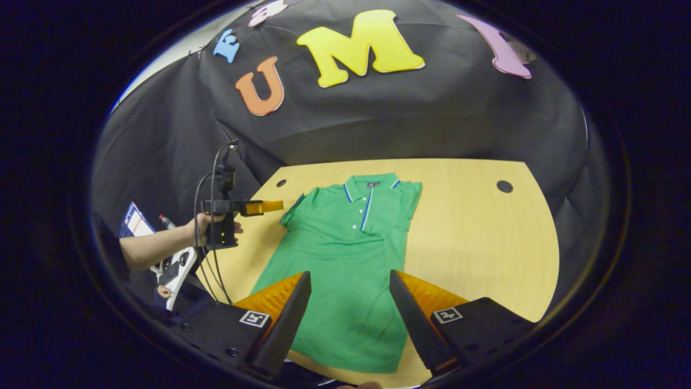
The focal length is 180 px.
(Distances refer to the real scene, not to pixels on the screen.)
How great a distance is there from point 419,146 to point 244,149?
0.91 metres

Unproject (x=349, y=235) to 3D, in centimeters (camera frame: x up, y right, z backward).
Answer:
(-9.6, 0.6, -39.0)

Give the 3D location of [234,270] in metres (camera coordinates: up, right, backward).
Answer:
(-0.247, -0.341, -0.405)

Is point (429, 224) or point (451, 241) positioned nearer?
point (451, 241)

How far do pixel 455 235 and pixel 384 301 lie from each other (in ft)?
0.68

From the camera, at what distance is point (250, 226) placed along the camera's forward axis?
1.814ft

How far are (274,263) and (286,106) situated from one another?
62.8cm

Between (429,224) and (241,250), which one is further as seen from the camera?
(241,250)

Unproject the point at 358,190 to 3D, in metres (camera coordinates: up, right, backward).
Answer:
(0.029, 0.035, -0.519)

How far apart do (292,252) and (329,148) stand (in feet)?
1.55

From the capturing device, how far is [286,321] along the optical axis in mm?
71

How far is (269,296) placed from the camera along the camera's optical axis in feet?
0.31

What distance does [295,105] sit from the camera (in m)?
0.55

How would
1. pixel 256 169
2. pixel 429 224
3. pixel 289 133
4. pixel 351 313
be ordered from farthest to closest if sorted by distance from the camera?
1. pixel 256 169
2. pixel 289 133
3. pixel 429 224
4. pixel 351 313

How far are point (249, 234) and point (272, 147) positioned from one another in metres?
0.49

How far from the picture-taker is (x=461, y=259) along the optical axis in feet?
0.86

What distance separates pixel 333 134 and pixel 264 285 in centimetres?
59.7

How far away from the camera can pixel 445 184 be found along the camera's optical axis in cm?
42.8

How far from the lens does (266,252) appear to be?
435 mm

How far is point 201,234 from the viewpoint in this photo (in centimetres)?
24.8

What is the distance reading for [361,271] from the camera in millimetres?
314

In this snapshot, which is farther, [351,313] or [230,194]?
[230,194]

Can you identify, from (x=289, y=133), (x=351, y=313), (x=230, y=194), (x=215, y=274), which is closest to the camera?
(x=351, y=313)
